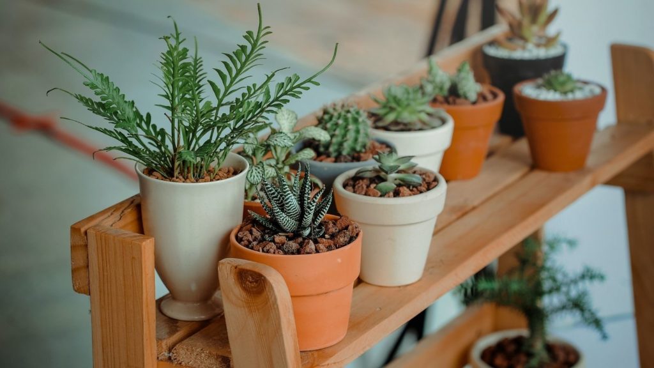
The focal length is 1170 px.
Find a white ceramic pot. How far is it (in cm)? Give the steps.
Pixel: (192, 236)
Edges: (183, 320), (230, 153)
Apparent size = √((230 − 183)² + (320 − 153)²) = 173 px
Real size ≈ 13.6 cm
Depth = focal length × real size ÷ apparent size = 1170 × 13.6 ÷ 173 = 92.0 cm
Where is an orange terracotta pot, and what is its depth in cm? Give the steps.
Pixel: (315, 288)
Edges: (240, 227), (346, 333)
Apparent size = √((346 − 240)² + (333 − 227)²) = 150 px
Real size ≈ 11.2 cm
Depth = focal length × real size ÷ apparent size = 1170 × 11.2 ÷ 150 = 87.4 cm
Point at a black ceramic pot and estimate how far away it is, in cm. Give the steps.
Pixel: (513, 77)
Edges: (499, 131), (564, 45)
Apparent size = √((564 − 499)² + (131 − 45)²) = 108 px
Real size ≈ 12.7 cm
Depth = focal length × real size ÷ apparent size = 1170 × 12.7 ÷ 108 = 137.6 cm
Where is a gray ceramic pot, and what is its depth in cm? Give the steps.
Pixel: (333, 169)
Edges: (296, 168), (393, 149)
Apparent size = √((393 − 296)² + (168 − 149)²) = 99 px
Real size ≈ 8.9 cm
Depth = focal length × real size ÷ apparent size = 1170 × 8.9 ÷ 99 = 105.2 cm
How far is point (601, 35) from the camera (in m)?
1.802
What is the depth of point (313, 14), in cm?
151.2
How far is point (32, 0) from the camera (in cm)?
131.4
